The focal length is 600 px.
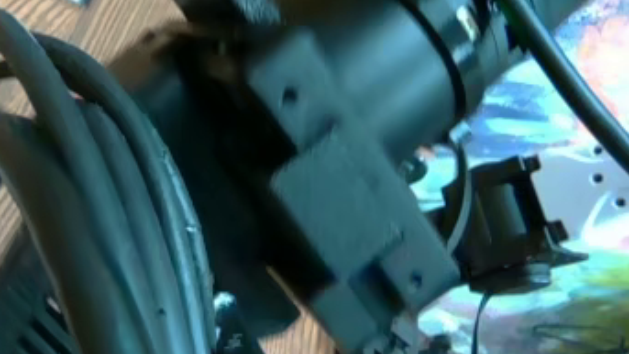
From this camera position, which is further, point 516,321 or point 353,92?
point 516,321

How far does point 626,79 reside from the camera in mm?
989

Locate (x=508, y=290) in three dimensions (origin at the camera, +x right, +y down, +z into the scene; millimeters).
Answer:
(126, 74, 432)

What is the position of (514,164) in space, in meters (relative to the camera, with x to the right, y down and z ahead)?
(0.131, -0.010, 0.428)

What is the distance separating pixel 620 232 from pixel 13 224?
36.0cm

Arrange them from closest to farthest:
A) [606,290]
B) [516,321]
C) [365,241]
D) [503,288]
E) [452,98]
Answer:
[365,241] < [452,98] < [503,288] < [606,290] < [516,321]

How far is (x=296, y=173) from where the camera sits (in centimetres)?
11.1

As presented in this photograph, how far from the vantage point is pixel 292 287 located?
127 mm

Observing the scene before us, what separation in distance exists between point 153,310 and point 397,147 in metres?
0.088

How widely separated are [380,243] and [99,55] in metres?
0.313

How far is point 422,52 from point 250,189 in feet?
0.167

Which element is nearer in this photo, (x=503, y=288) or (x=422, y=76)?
(x=422, y=76)

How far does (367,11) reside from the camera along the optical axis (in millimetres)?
131

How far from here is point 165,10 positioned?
1.465ft

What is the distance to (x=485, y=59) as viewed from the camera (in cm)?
14.5

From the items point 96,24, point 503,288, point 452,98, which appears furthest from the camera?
point 503,288

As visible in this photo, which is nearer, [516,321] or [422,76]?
[422,76]

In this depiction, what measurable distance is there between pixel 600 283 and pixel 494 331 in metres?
0.292

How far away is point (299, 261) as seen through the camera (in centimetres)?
12.2

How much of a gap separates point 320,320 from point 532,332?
61.13 inches

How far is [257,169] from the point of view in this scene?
0.372 feet

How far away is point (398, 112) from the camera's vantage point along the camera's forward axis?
13.6 centimetres

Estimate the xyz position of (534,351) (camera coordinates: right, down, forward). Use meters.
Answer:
(0.518, 0.415, 1.588)
